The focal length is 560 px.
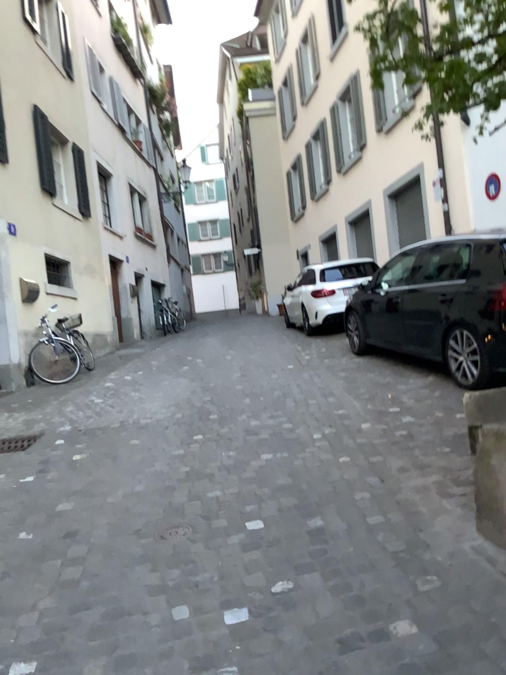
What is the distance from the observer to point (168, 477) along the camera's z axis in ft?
11.5

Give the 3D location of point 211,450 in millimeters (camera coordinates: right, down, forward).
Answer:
(-288, 849, 3934)

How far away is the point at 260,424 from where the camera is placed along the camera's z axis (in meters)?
4.43

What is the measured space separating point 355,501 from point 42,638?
1.53 m

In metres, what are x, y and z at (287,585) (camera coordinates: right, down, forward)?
(0.14, 0.99, 2.18)

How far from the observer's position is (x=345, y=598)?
206cm

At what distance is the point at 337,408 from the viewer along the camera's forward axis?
456cm

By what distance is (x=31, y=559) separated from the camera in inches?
105

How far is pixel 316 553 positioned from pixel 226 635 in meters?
0.57

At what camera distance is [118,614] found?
7.05 feet

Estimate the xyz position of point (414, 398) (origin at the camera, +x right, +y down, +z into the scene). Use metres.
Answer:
(1.30, 0.55, 4.49)

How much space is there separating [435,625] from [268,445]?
82.7 inches

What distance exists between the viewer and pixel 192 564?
2.42 metres

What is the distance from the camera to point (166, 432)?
4.52 meters

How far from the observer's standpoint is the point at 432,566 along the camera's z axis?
2170mm

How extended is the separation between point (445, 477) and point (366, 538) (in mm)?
736

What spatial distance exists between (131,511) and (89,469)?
873mm
